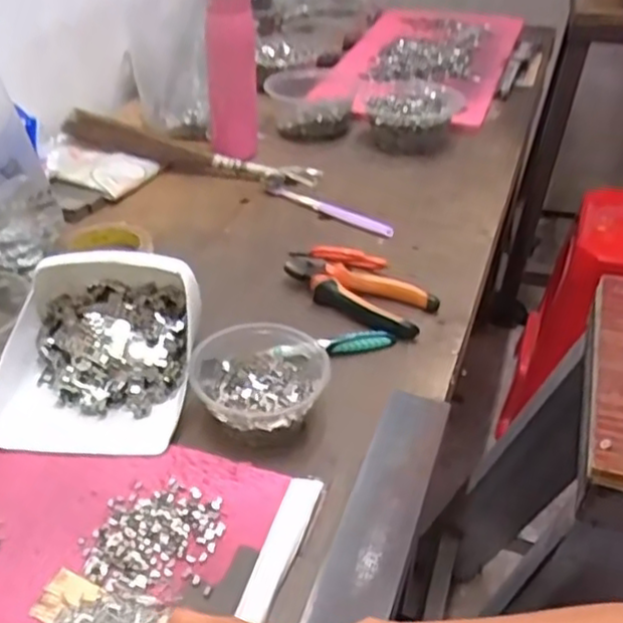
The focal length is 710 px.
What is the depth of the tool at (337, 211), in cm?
83.5
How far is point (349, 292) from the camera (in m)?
0.666
